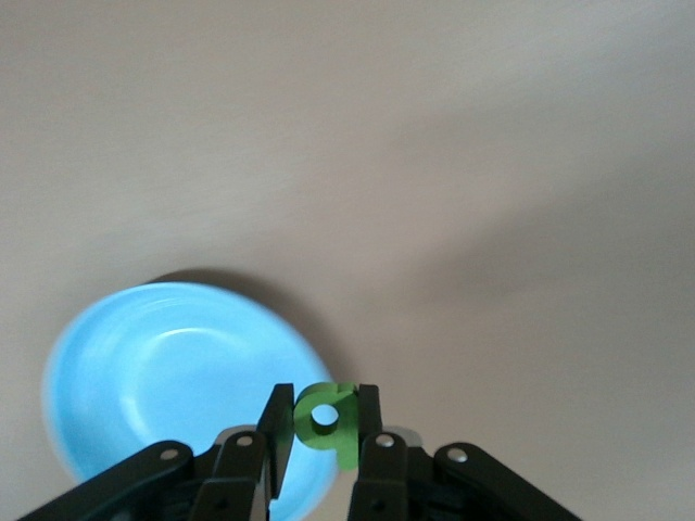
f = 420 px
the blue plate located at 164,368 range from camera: 294 millimetres
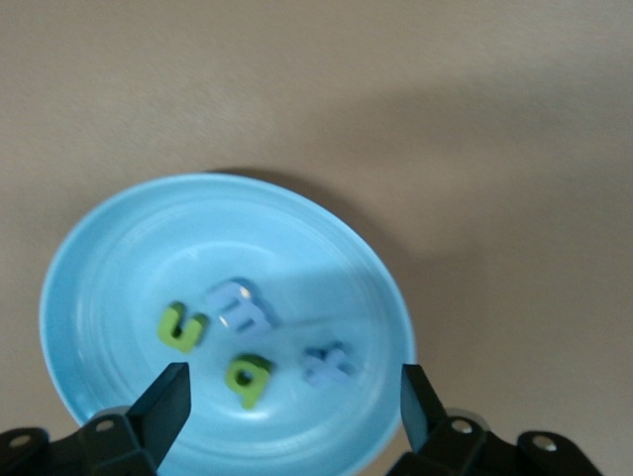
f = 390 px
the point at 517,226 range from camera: 201 millimetres
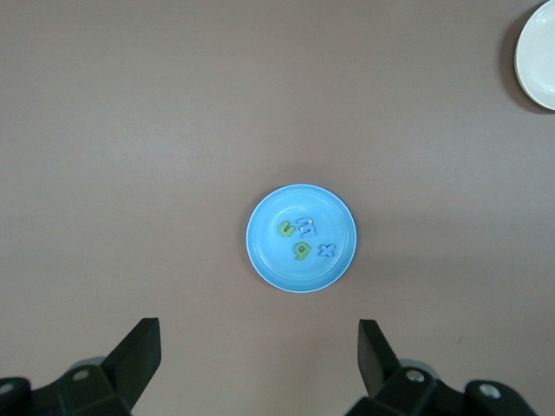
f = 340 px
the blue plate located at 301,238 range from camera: 628 millimetres
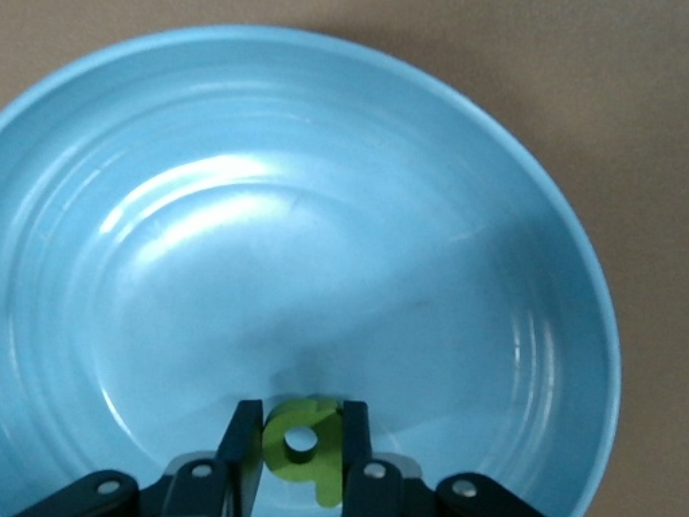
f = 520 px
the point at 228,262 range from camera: 157 millimetres
